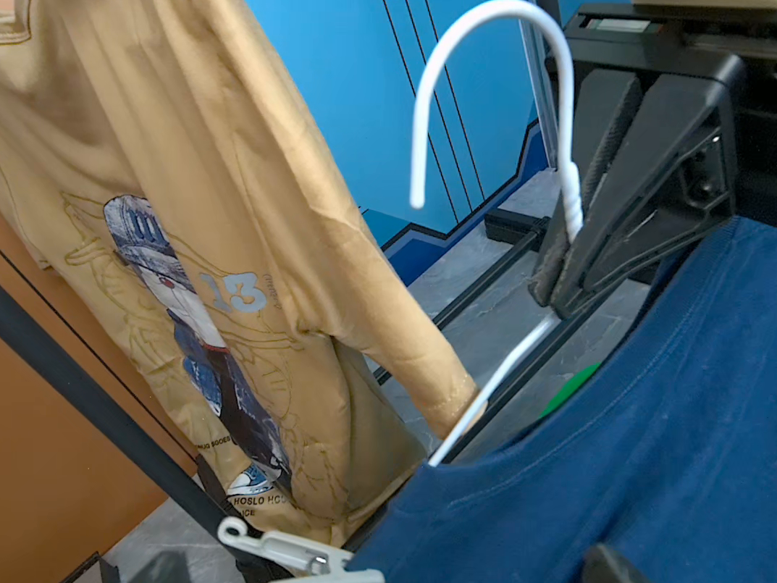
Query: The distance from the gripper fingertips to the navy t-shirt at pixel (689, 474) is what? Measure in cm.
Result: ~18.3 cm
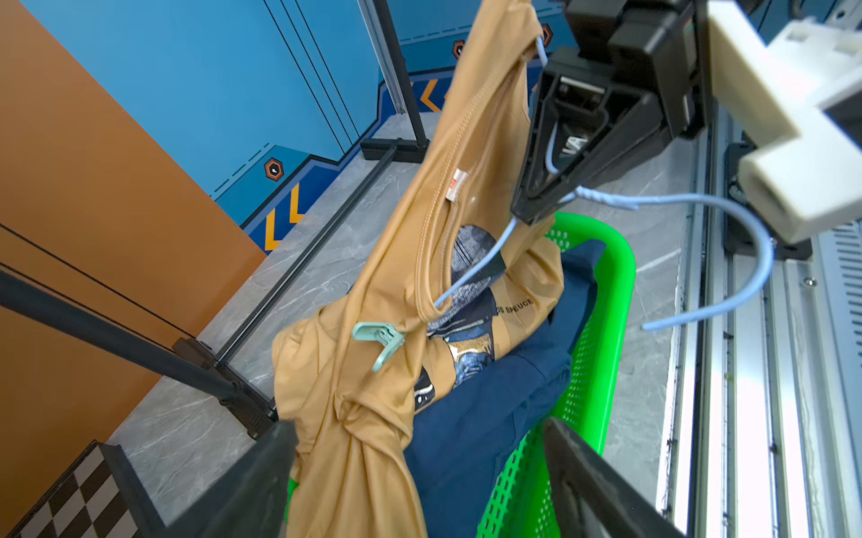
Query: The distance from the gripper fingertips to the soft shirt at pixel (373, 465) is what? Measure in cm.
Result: ~15.8 cm
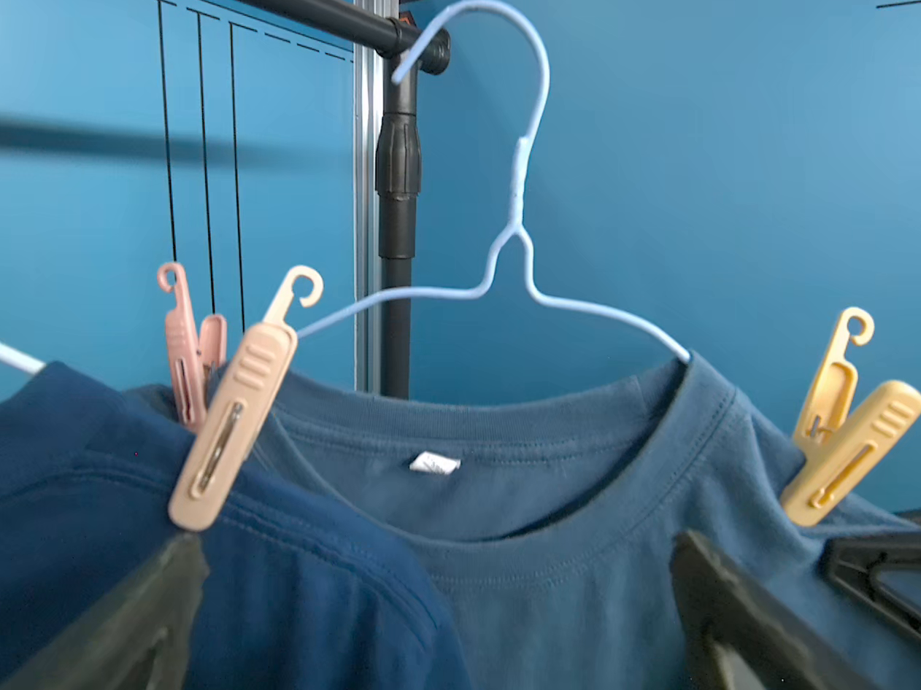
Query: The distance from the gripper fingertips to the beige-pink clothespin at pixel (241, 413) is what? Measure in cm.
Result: ~7.3 cm
